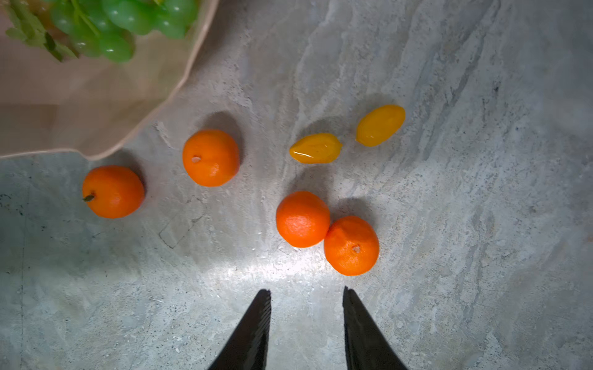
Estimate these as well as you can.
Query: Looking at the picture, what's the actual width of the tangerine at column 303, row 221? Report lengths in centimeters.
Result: 4.1
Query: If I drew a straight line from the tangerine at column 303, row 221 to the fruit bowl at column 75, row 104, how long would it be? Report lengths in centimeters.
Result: 19.3
